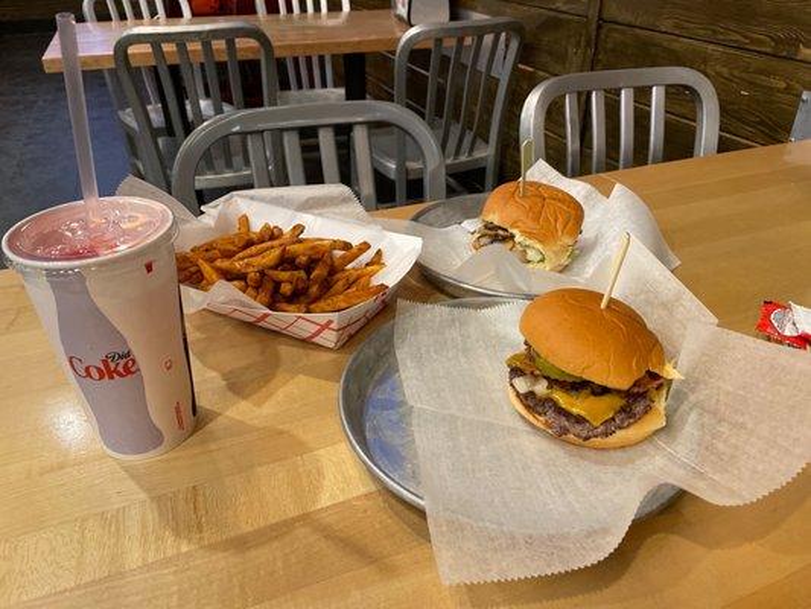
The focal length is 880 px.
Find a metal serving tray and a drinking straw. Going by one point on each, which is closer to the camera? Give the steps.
Metal serving tray: pixel (393, 416), depth ≈ 67.2 cm
Drinking straw: pixel (78, 113), depth ≈ 53.3 cm
Depths: 53.3 < 67.2
Closer: drinking straw
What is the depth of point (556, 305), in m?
0.693
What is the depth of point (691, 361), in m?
0.694
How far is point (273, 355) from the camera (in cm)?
73.0
